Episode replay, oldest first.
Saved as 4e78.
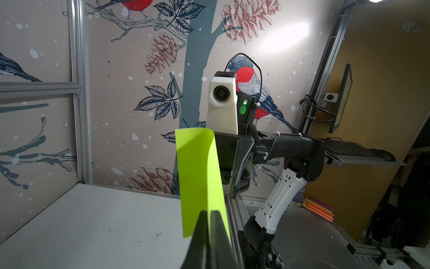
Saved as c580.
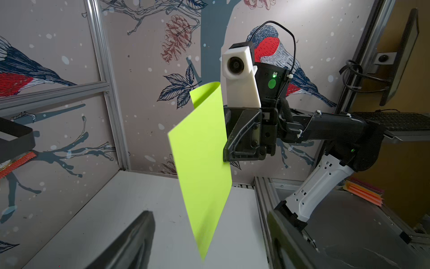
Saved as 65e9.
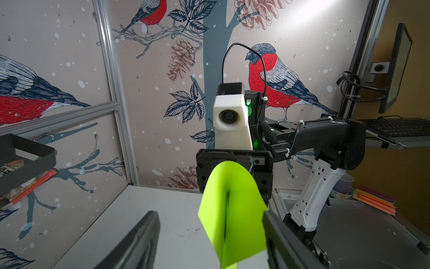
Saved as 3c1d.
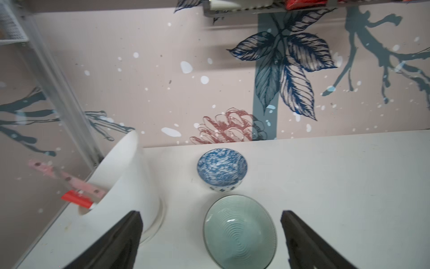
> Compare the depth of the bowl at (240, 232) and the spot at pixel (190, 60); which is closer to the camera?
The bowl at (240, 232)
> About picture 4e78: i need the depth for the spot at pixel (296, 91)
701 millimetres
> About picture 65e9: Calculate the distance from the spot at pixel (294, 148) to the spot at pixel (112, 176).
837 millimetres
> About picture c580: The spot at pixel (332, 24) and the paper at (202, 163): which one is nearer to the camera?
The paper at (202, 163)
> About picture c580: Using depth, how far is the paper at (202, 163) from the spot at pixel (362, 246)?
761 millimetres
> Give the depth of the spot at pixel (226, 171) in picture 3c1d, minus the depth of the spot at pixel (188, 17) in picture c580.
-172 millimetres
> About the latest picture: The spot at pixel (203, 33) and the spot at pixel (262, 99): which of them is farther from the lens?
The spot at pixel (262, 99)
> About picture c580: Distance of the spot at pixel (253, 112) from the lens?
196 millimetres
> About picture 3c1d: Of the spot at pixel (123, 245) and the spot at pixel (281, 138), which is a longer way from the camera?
The spot at pixel (281, 138)
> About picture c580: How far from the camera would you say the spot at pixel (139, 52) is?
630 millimetres
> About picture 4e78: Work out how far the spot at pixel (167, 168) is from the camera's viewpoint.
775 millimetres
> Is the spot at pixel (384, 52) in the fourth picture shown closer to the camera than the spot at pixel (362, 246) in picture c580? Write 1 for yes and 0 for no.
1
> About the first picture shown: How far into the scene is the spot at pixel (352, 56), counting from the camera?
697 millimetres
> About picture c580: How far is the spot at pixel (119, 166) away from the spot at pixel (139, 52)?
578 millimetres
